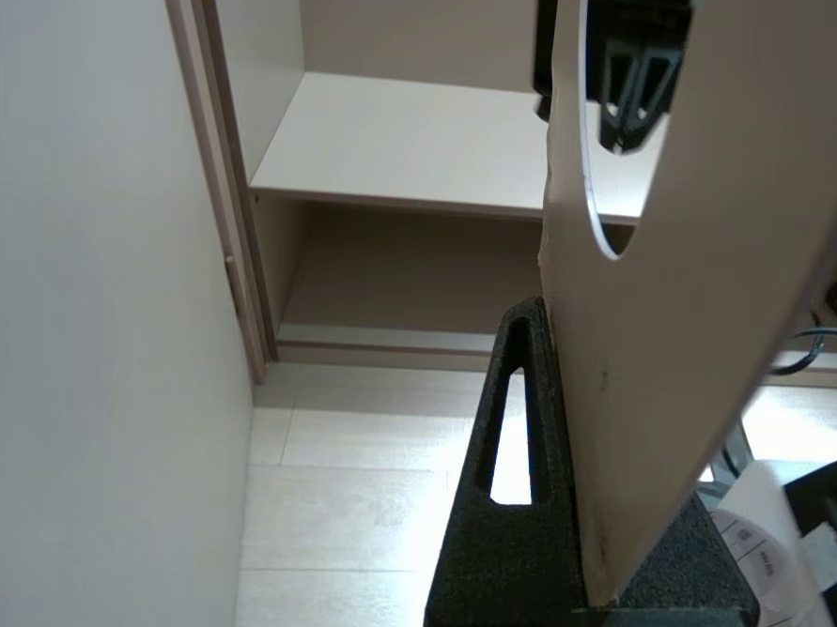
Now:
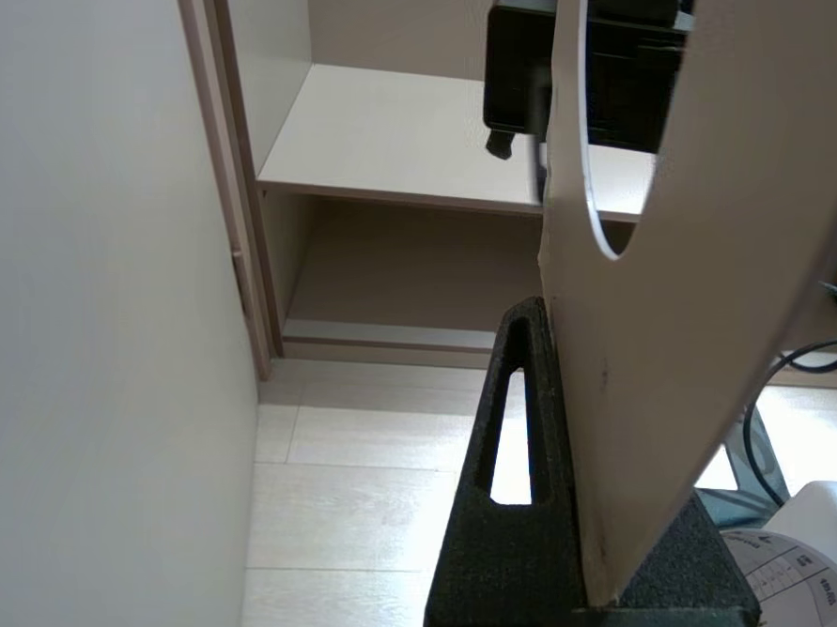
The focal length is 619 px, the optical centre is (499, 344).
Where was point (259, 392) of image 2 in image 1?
[254, 396]
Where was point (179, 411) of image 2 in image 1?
[171, 413]
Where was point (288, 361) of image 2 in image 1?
[283, 365]
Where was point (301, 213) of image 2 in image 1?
[295, 219]
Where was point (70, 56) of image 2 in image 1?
[59, 66]
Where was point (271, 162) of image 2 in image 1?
[264, 169]
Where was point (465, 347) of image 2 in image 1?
[460, 350]
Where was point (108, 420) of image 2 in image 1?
[98, 420]
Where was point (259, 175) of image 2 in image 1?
[251, 182]
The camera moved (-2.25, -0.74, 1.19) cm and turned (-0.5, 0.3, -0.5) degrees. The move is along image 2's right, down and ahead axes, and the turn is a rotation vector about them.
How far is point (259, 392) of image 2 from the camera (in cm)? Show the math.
Same point in image 1: (254, 396)
Lens distortion: small
Corrected for the turn = (254, 396) rotated by (0.5, -0.3, 0.5) degrees = (250, 389)
Parallax in x = 250 - 259 = -9 px, too small to triangulate
Depth ≈ 116.9 cm
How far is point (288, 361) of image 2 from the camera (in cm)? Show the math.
Same point in image 1: (283, 365)
Lens distortion: small
Corrected for the turn = (283, 365) rotated by (0.5, -0.3, 0.5) degrees = (279, 358)
Parallax in x = 279 - 288 = -9 px, too small to triangulate
Depth ≈ 122.7 cm
